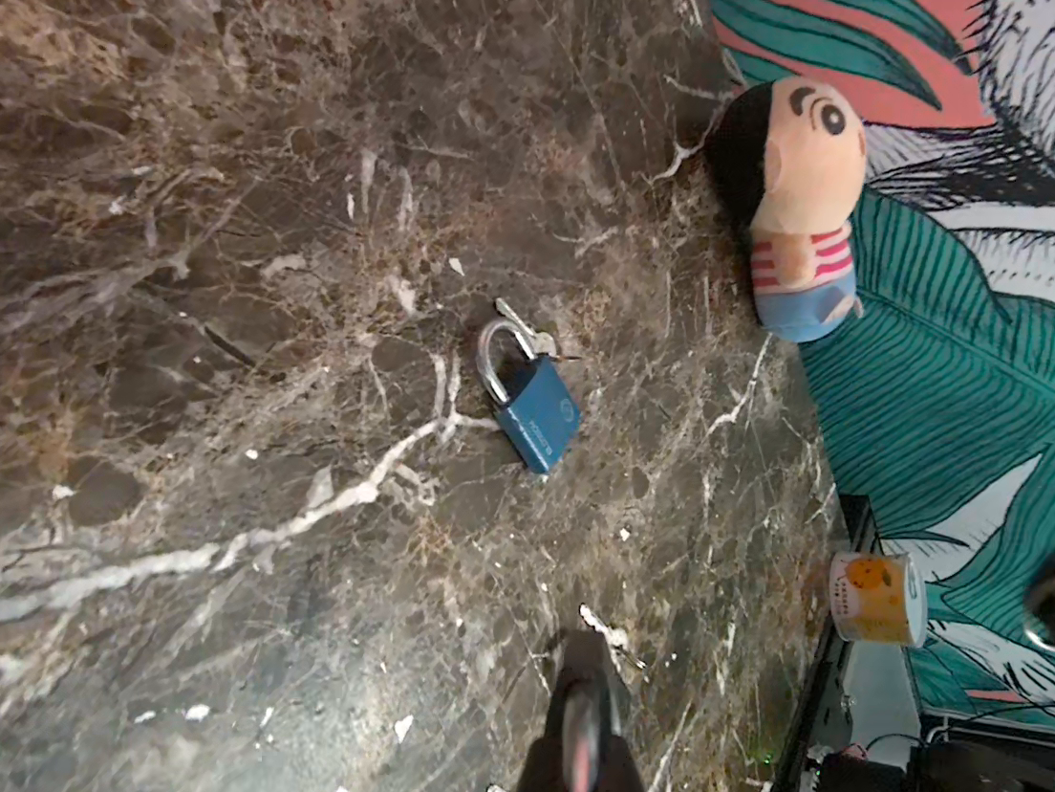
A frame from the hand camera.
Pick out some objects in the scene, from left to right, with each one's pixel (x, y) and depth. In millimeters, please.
1. blue padlock: [540, 416]; 276 mm
2. cartoon boy plush toy: [785, 158]; 416 mm
3. orange and white container: [873, 598]; 549 mm

